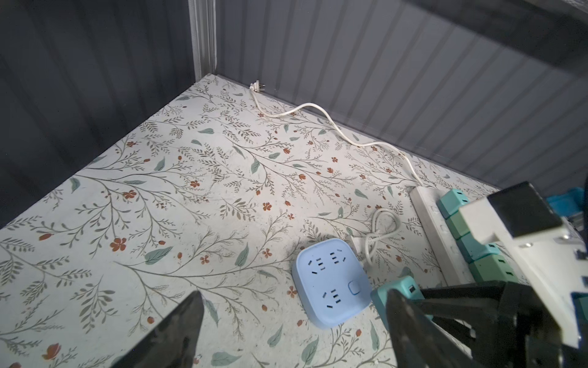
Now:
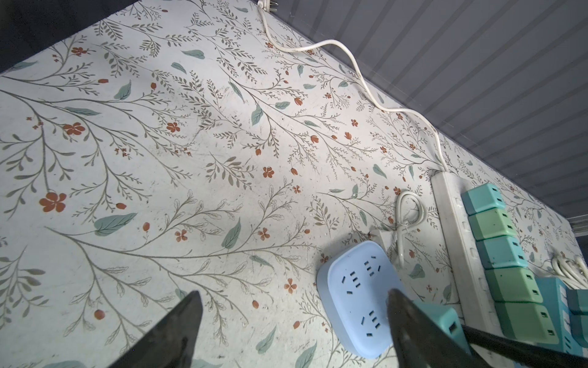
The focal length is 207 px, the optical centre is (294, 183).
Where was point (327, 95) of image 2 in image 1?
[309, 142]
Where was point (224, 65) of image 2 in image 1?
[228, 135]
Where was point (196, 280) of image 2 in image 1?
[217, 291]
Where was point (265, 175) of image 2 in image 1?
[265, 208]
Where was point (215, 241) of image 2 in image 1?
[230, 262]
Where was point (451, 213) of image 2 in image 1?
[429, 220]
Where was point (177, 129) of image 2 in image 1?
[198, 184]
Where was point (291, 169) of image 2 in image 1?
[285, 202]
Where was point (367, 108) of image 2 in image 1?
[345, 146]
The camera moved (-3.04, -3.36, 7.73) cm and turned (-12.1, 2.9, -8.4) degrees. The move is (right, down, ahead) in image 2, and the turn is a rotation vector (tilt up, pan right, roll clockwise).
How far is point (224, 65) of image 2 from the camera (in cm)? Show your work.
In image 1: (228, 135)
Lens distortion: small, but non-square pixels can throw off triangulation
Depth ~ 33.0 cm
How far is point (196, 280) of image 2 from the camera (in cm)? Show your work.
In image 1: (217, 291)
Lens distortion: small, but non-square pixels can throw off triangulation
Depth ~ 20.4 cm
